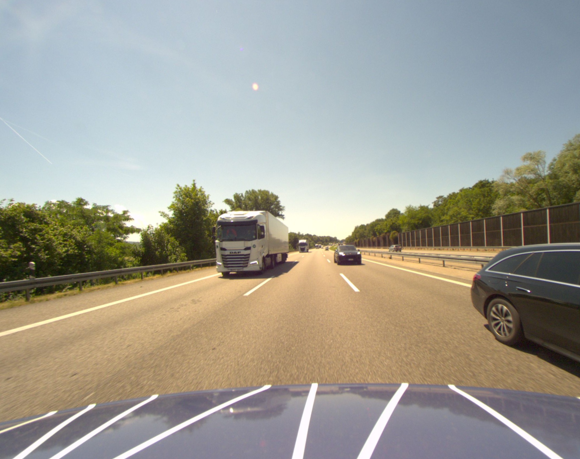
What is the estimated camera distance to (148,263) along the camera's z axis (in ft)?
77.6

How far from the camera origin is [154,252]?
23.2 metres

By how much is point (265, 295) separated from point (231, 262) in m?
5.99

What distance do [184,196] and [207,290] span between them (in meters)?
19.9

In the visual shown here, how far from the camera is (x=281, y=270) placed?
753 inches

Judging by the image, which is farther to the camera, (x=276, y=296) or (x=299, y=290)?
(x=299, y=290)

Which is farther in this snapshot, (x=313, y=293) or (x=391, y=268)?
(x=391, y=268)

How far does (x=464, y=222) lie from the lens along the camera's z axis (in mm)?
47383

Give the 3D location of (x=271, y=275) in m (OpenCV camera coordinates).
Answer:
(-1.01, 2.81, 15.98)

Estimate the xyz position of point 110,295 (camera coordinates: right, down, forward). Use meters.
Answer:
(-6.99, 2.64, 11.04)

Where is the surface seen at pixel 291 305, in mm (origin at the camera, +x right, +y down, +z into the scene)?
(79, 2197, 7566)

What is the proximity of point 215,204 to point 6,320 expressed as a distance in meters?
23.7

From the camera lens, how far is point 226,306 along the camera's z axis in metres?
7.85

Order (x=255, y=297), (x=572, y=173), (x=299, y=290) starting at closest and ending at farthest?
(x=255, y=297), (x=299, y=290), (x=572, y=173)

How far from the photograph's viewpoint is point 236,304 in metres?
8.16

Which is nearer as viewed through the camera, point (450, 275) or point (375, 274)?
point (450, 275)

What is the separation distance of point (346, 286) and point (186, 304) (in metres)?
5.76

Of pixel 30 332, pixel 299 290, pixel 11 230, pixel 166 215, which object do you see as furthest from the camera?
pixel 166 215

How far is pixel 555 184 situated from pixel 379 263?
43130 mm

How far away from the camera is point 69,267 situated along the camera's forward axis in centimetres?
1532

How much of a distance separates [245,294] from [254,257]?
5.23m

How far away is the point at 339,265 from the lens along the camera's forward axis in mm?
21078

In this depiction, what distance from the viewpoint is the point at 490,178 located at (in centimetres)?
7231
